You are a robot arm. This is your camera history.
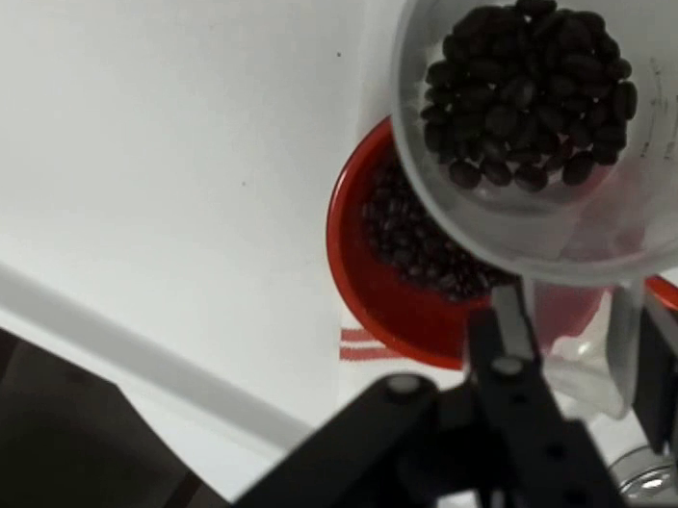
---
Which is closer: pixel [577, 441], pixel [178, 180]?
pixel [577, 441]
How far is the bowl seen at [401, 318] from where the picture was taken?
15.7 inches
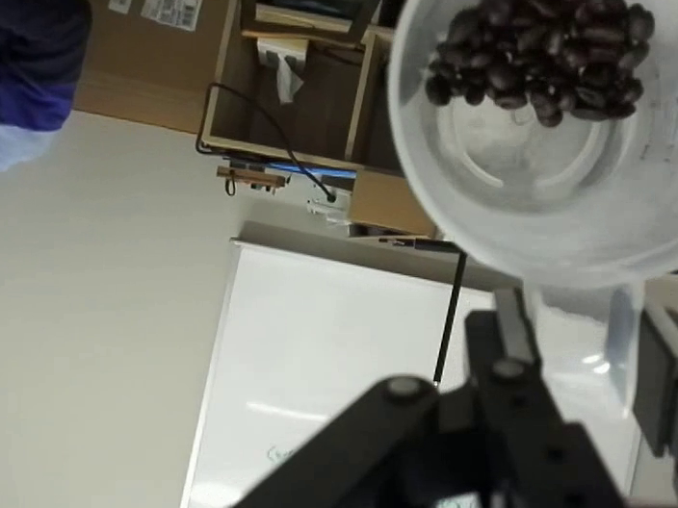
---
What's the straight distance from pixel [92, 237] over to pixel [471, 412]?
105.7 inches
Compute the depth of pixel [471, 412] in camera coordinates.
4.8 inches
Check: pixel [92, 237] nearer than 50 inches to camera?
no
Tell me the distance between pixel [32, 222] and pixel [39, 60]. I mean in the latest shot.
60.0 inches
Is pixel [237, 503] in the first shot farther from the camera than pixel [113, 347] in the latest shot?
no
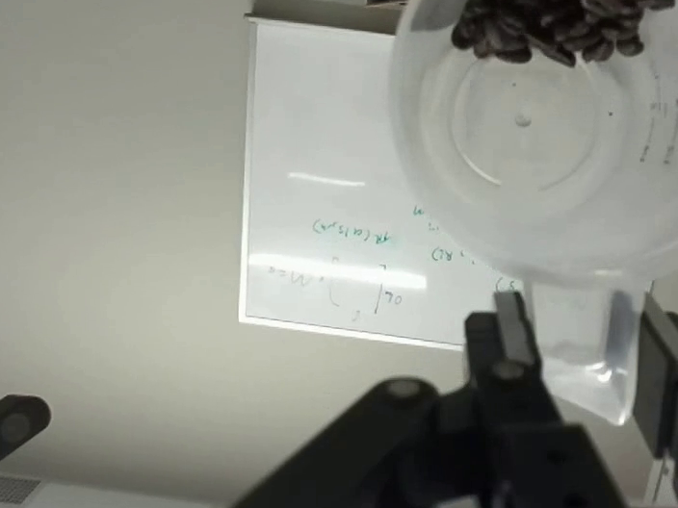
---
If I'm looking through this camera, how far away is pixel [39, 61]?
107.1 inches
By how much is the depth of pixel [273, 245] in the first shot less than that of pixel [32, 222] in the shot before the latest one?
87.5 inches
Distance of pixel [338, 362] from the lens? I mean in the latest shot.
118.7 inches
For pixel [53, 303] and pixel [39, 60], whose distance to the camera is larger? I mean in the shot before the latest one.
pixel [53, 303]
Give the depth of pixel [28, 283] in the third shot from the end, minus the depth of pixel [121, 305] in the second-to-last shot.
-88.0 inches
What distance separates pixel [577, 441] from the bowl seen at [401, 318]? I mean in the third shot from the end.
11.9 inches
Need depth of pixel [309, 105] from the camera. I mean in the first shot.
15.3 inches
